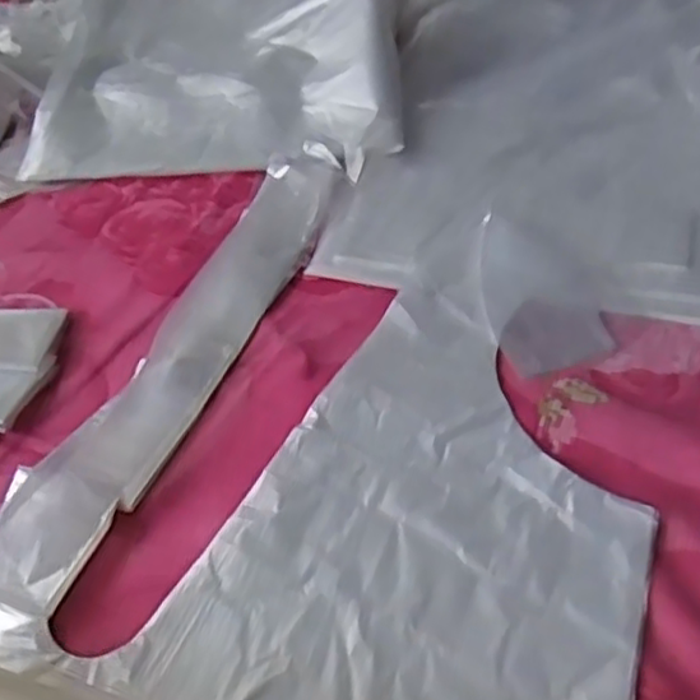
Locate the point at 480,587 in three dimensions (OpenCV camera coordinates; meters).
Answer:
(0.060, 0.110, 0.370)

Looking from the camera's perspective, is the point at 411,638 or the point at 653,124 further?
the point at 653,124

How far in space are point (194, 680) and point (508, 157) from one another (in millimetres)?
430

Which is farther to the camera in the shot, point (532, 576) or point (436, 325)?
point (436, 325)

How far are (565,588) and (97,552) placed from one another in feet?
0.731

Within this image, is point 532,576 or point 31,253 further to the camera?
point 31,253

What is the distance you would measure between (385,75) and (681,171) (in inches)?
9.15

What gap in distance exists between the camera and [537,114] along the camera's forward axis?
2.130 feet

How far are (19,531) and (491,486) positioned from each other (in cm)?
23.0

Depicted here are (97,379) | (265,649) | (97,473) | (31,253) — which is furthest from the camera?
(31,253)

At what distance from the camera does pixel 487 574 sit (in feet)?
1.228

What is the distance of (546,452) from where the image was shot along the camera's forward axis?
41.9cm

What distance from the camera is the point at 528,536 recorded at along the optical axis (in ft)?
1.275

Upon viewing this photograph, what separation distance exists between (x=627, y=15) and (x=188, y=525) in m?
0.584

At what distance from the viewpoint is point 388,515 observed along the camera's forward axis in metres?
0.399

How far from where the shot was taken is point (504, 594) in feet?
1.201

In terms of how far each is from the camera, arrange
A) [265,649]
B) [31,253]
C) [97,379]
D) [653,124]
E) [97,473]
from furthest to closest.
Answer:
[653,124] → [31,253] → [97,379] → [97,473] → [265,649]

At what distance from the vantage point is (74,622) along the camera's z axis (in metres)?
0.361

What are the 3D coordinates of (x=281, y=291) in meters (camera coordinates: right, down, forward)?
(-0.045, -0.037, 0.521)

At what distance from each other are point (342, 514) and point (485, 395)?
0.347ft

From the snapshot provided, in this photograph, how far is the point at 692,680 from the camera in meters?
0.337

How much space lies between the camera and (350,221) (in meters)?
0.555

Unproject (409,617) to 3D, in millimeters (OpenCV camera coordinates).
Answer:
(27, 120, 357)
